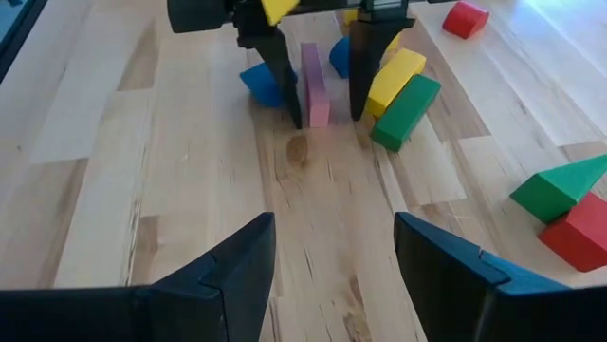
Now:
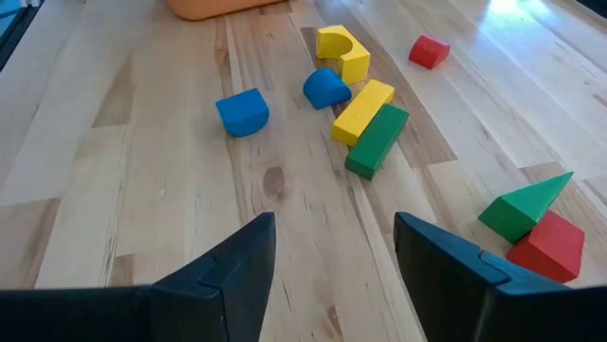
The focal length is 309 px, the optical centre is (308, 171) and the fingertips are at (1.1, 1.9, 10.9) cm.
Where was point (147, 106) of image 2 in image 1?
[171, 71]
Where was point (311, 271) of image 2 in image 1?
[333, 241]
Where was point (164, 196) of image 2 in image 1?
[188, 160]
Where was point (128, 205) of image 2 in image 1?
[152, 168]
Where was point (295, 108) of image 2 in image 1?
[321, 76]
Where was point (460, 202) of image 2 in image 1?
[491, 179]
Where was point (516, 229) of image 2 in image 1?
[552, 209]
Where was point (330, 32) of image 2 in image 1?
out of view
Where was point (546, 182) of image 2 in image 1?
[587, 162]
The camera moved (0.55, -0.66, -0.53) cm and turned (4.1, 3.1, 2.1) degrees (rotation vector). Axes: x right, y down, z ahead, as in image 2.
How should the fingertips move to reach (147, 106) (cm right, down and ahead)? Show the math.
Match in image 1: (171, 71)
Lens distortion: small
Corrected for the turn = (171, 71) rotated by (-4.1, -3.1, -2.1) degrees = (150, 98)
Parallax in y = 98 − 106 = -8 px, too small to triangulate
Depth ≈ 28.4 cm
Right of the camera ≈ -15.0 cm
Down from the camera ≈ -6.0 cm
Offset = (right, down, depth) − fingertips = (-15.0, -6.0, 28.4) − (1.1, 1.9, 10.9) = (-16.1, -7.9, 17.5) cm
Would closing now pinch that exact spot? no
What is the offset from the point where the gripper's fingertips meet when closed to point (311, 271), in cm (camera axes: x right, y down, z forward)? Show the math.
Match in image 1: (333, 241)
Lens distortion: small
Corrected for the turn = (333, 241) rotated by (-4.1, -3.1, -2.1) degrees = (320, 264)
Parallax in x = 320 − 311 = 9 px, too small to triangulate
Depth ≈ 19.6 cm
Right of the camera = (x − centre x) × depth ÷ focal length = (311 − 308) × 19.6 ÷ 309 = 0.2 cm
Down from the camera = (y − centre y) × depth ÷ focal length = (271 − 171) × 19.6 ÷ 309 = 6.3 cm
Offset = (right, down, depth) − fingertips = (0.2, 6.3, 19.6) − (1.1, 1.9, 10.9) = (-0.9, 4.4, 8.7) cm
Would closing now pinch that exact spot? no
